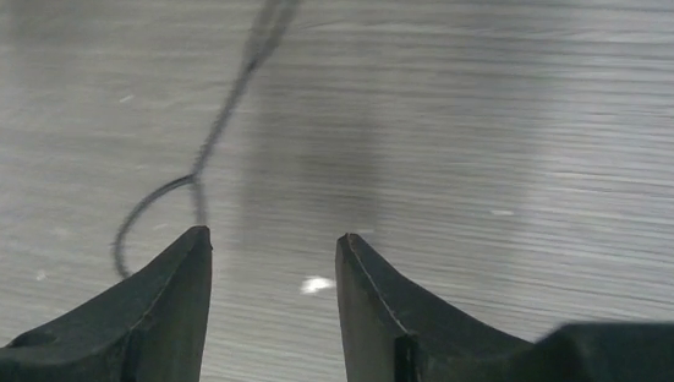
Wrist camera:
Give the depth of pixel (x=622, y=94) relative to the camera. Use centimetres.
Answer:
It's roughly 16.5 cm from the lens.
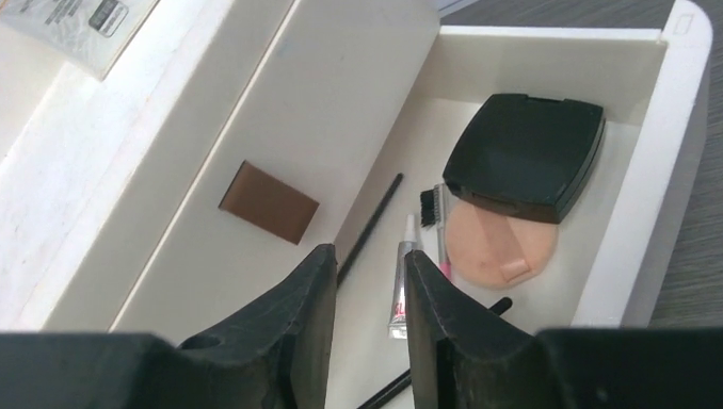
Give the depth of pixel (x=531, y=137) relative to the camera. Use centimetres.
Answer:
It's roughly 22.6 cm from the lens.
